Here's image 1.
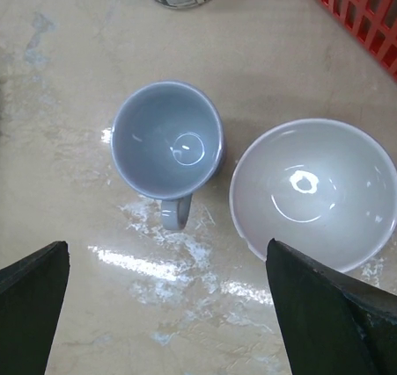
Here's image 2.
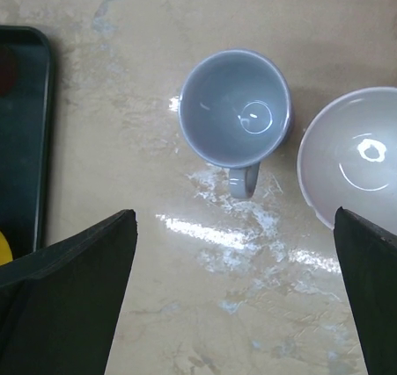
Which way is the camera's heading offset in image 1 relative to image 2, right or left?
Right
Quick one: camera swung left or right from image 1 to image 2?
Left
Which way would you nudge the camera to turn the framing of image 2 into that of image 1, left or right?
Right
